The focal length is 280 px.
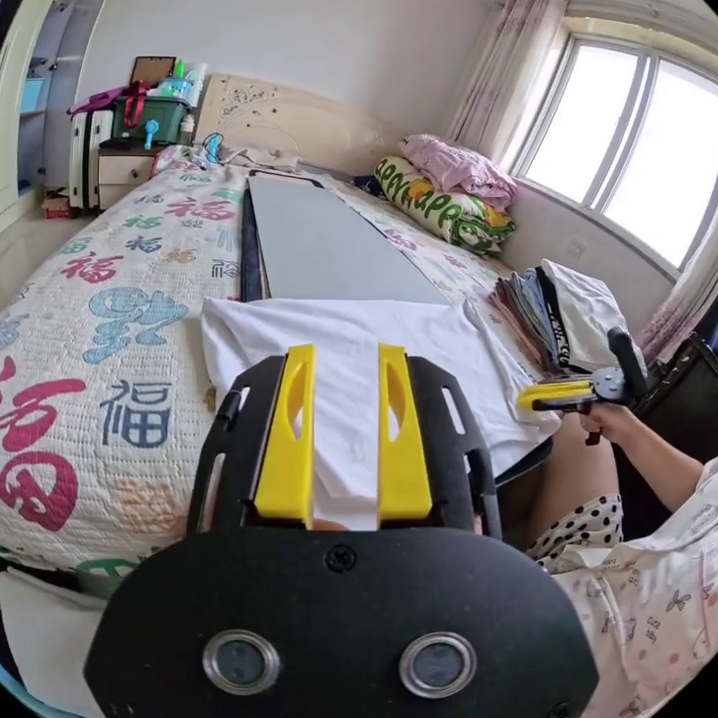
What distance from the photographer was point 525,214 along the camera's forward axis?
2.324 meters

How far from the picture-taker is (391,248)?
4.413 ft

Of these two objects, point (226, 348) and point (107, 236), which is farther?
point (107, 236)

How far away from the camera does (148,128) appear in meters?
1.686

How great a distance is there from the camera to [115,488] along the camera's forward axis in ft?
0.962

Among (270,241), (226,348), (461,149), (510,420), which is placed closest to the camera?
(226,348)

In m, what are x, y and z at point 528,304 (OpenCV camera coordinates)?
(0.879, -0.270, 1.266)

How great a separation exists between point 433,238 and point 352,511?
2.309 metres

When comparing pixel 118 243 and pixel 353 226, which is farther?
pixel 353 226

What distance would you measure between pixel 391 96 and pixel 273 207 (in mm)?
3039

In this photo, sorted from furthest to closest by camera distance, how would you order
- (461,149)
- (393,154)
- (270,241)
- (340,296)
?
(393,154)
(461,149)
(270,241)
(340,296)

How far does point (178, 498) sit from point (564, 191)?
3.808 meters

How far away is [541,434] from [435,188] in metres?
2.427

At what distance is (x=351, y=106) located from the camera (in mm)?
2576

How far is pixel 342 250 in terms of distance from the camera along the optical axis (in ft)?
3.648

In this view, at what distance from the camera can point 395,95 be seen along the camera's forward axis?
2.602 m

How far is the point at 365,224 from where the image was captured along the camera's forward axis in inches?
60.89

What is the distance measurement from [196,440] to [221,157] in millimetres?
2916

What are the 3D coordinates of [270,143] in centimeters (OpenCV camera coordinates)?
(-104.4, -256.2, 259.6)

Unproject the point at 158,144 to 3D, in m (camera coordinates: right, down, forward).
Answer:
(-2.131, -2.257, 1.904)

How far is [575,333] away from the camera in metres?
0.998

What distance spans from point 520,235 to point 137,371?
10.405ft

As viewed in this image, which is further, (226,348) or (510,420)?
(510,420)
